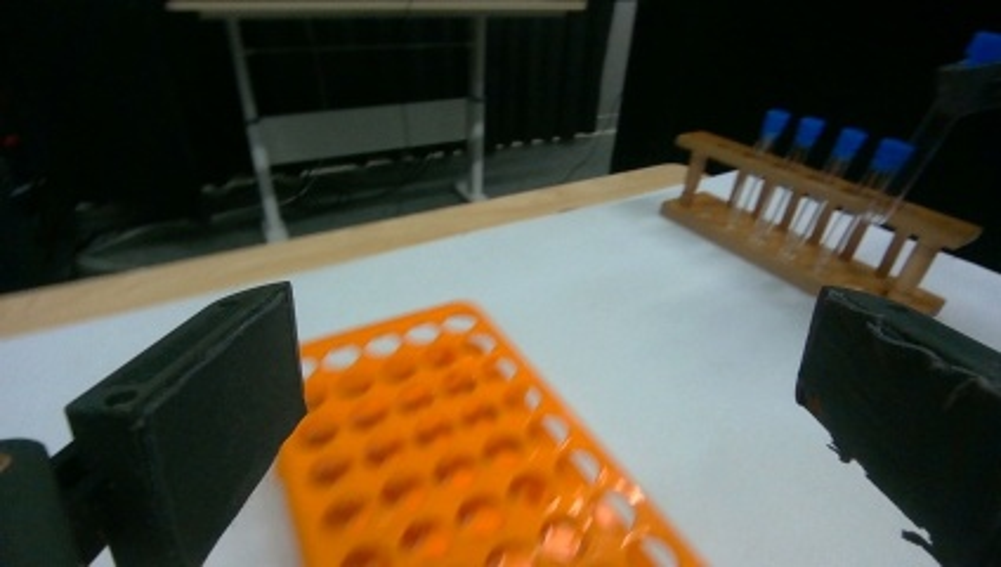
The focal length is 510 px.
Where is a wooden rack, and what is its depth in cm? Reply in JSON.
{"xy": [707, 213], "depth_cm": 51.7}
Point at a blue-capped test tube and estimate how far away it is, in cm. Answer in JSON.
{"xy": [853, 135], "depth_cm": 38.3}
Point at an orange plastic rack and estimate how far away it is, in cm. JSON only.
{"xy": [447, 471], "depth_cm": 21.3}
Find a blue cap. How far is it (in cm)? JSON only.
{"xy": [895, 150], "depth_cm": 36.2}
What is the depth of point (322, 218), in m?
1.854
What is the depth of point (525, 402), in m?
0.249
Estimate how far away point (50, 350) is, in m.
0.327
